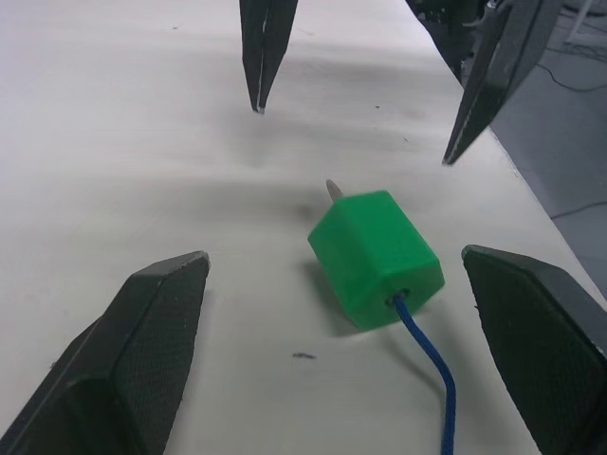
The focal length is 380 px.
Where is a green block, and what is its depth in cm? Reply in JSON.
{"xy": [374, 255], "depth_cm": 9.7}
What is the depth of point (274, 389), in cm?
9.5
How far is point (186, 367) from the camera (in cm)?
8.3
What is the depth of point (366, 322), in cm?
10.5
